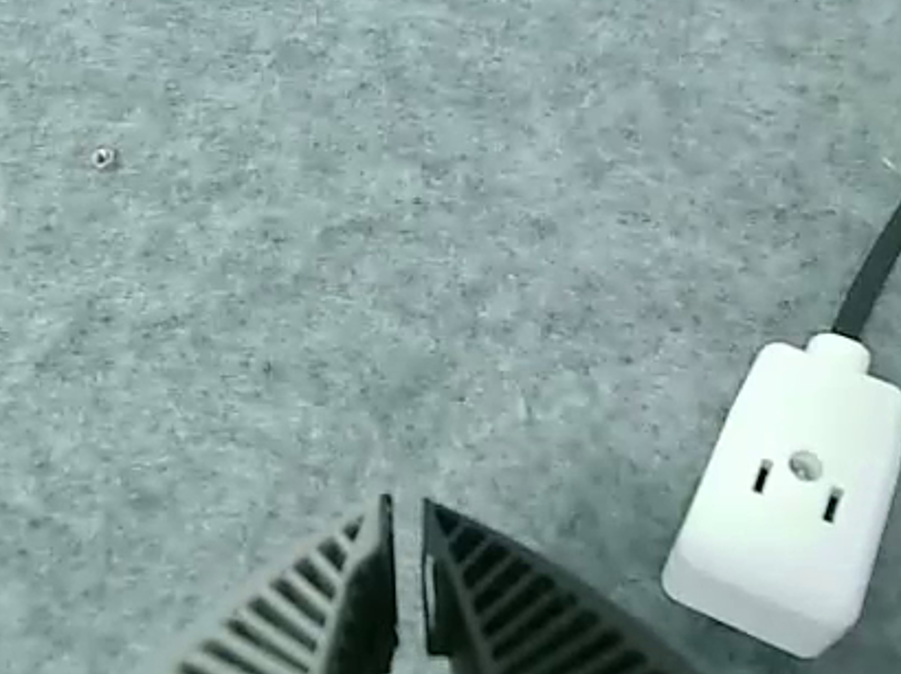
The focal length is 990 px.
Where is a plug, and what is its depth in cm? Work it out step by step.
Location: (776, 545)
Edges: (714, 452), (885, 523)
Apparent span = sqrt((885 - 714)^2 + (523 - 452)^2) = 185 px
Real span: about 2.9 cm
Distance from the camera = focal length * real span / apparent span = 990 * 2.9 / 185 = 15.5 cm
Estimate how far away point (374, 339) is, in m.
0.203
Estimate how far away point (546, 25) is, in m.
0.237
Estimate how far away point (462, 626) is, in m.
0.106
